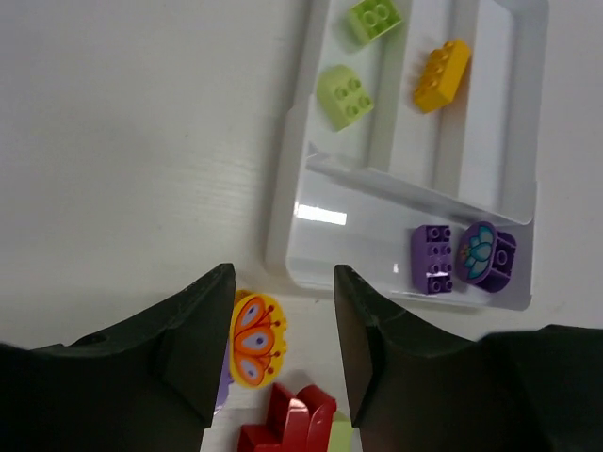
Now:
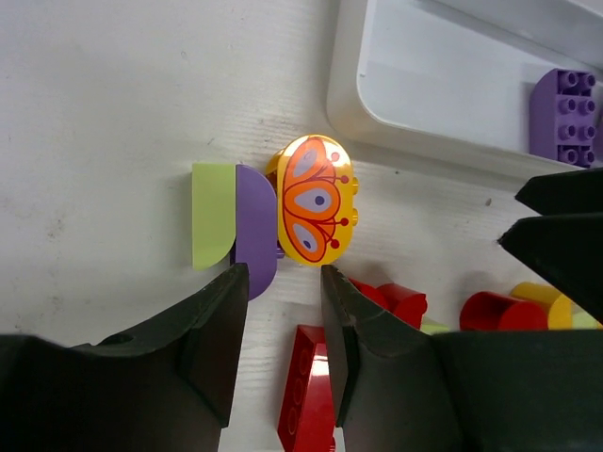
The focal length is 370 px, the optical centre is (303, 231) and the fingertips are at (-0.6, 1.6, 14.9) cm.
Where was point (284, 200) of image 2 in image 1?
[234, 343]
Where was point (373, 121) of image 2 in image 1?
[297, 285]
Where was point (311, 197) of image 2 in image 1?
[254, 339]
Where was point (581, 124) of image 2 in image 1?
[443, 263]
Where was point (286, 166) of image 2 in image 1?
[237, 317]
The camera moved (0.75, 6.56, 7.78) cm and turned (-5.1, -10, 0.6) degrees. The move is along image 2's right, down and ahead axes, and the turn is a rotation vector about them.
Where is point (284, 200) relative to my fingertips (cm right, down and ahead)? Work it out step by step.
In image 1: (234, 343)
Lens distortion: small
Without the rotation = (234, 343) rotated by (5.1, 10, -0.6) degrees = (301, 307)
Shift in y = 307 − 200 = 107 px
Pixels from centre = 307 − 231 = 76 px
Depth = (focal length × move down − pixels from centre × move ahead) / shift = (370 × 6.56 − 76 × 7.78) / 107 = (2427.2 − 591.28) / 107 = 1835.92 / 107 = 17.2 cm
Right of the camera = (x − centre x) × depth / focal length = (284 − 303) × 17.2 / 370 = -0.9 cm
Down from the camera = (y − centre y) × depth / focal length = (200 − 231) × 17.2 / 370 = -1.4 cm
Offset = (right, down, depth) − fingertips = (-0.9, -1.4, 17.2) − (-0.6, 1.6, 14.9) = (-0.3, -3.0, 2.3) cm
Between the fingers? no
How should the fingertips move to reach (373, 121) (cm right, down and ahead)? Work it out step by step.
In image 1: (297, 285)
Lens distortion: small
Without the rotation = (297, 285) rotated by (5.1, 10, -0.6) degrees = (362, 252)
Shift in y = 252 − 121 = 131 px
Pixels from centre = 252 − 231 = 21 px
Depth = (focal length × move down − pixels from centre × move ahead) / shift = (370 × 6.56 − 21 × 7.78) / 131 = (2427.2 − 163.38) / 131 = 2263.82 / 131 = 17.3 cm
Right of the camera = (x − centre x) × depth / focal length = (373 − 303) × 17.3 / 370 = 3.3 cm
Down from the camera = (y − centre y) × depth / focal length = (121 − 231) × 17.3 / 370 = -5.1 cm
Offset = (right, down, depth) − fingertips = (3.3, -5.1, 17.3) − (-0.6, 1.6, 14.9) = (3.9, -6.7, 2.4) cm
Between the fingers? no
